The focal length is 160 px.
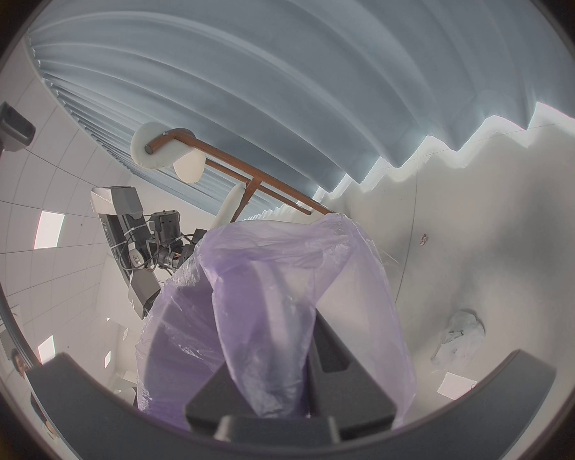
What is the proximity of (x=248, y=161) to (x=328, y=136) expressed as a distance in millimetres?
447

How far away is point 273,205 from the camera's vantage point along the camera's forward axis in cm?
144.8

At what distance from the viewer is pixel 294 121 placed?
479 millimetres

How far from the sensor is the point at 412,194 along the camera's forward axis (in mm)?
428

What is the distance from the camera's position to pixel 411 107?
32.9 cm

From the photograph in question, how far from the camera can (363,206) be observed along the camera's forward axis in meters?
0.599

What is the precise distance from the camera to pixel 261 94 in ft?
1.367

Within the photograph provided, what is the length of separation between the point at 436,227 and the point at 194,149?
705 millimetres

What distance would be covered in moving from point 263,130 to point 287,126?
0.558 feet

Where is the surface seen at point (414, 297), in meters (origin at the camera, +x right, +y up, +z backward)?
(0.297, -0.159, -0.314)

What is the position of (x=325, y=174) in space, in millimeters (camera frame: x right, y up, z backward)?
(183, 267, -759)

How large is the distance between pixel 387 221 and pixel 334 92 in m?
0.402

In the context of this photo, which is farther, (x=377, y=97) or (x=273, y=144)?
(x=273, y=144)

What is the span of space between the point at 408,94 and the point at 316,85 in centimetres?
24.1

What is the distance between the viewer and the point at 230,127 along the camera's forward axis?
0.585 m

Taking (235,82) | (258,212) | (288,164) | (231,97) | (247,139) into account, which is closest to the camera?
(235,82)

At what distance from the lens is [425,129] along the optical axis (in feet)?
1.196

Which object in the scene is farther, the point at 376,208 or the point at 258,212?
the point at 258,212

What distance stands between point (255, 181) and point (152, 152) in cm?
30.2

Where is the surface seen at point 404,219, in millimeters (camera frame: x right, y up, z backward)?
(344, 29, -425)

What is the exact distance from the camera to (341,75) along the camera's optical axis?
29.9 cm

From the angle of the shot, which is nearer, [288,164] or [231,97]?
[231,97]

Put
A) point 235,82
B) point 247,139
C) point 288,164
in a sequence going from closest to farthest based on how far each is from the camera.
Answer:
point 235,82 → point 247,139 → point 288,164
